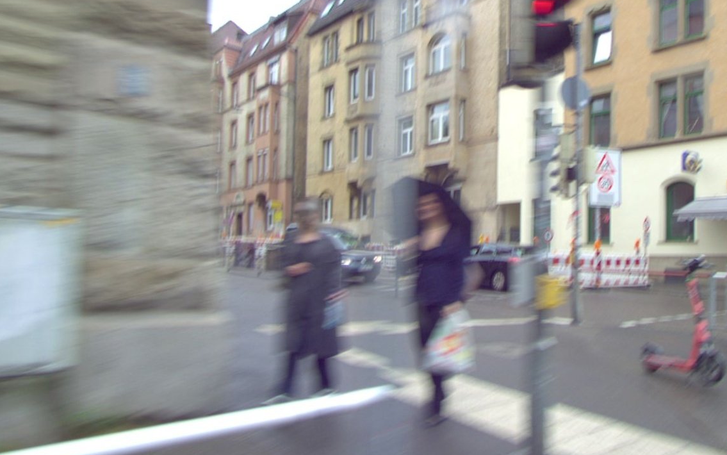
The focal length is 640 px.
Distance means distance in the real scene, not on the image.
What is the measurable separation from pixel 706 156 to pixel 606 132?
637 cm

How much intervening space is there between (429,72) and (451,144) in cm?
2961

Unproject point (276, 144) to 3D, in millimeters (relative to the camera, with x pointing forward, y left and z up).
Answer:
(48576, 6386, 5931)

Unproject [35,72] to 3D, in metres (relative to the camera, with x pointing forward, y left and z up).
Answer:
(4.52, 2.18, 1.00)

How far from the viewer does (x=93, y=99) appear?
4638mm

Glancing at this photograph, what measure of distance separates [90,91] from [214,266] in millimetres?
1460

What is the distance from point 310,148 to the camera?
44.6 metres

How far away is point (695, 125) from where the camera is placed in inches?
1024

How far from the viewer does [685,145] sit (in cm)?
2203

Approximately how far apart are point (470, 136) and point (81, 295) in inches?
1113

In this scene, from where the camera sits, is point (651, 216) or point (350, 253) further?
point (651, 216)

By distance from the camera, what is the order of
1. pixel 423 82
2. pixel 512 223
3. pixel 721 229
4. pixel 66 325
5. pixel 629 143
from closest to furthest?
pixel 423 82 → pixel 66 325 → pixel 721 229 → pixel 629 143 → pixel 512 223

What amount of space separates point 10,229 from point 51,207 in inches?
20.6

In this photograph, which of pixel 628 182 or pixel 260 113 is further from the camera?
pixel 260 113

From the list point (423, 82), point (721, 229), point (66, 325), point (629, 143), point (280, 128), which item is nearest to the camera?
point (423, 82)

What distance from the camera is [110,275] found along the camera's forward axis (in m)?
4.57

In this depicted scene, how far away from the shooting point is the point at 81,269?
14.7 feet

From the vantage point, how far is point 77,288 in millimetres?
4459

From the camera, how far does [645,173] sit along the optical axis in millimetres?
23268

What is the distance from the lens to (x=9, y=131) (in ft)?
14.5

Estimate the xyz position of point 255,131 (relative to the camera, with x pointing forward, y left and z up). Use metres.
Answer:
(50.25, 8.15, 7.10)

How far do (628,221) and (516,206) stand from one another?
23.4 ft

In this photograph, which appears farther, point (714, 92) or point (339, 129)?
point (339, 129)
